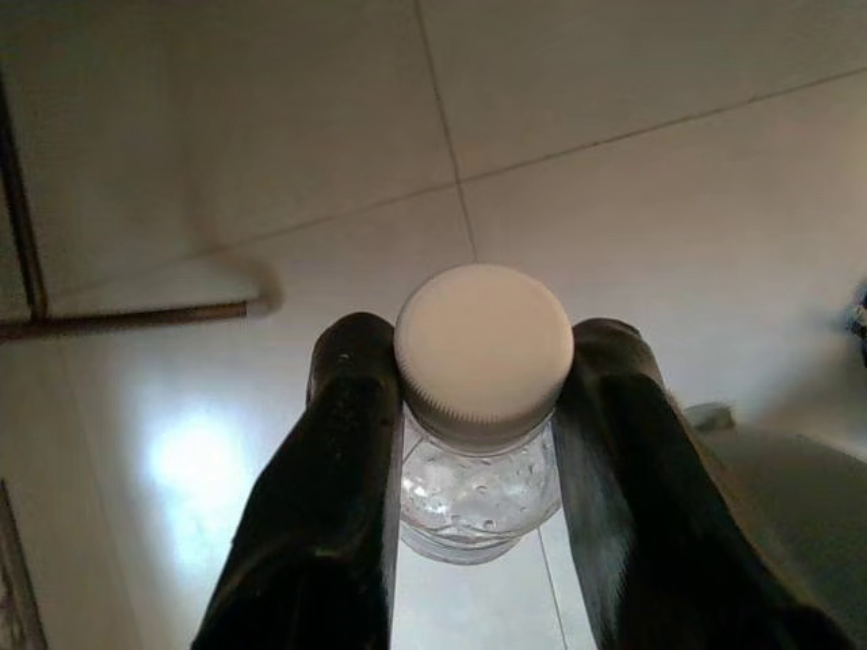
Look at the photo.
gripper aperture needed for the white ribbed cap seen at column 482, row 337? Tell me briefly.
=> Roughly 0.027 m.
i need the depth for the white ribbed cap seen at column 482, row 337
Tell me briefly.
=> Maybe 0.084 m.
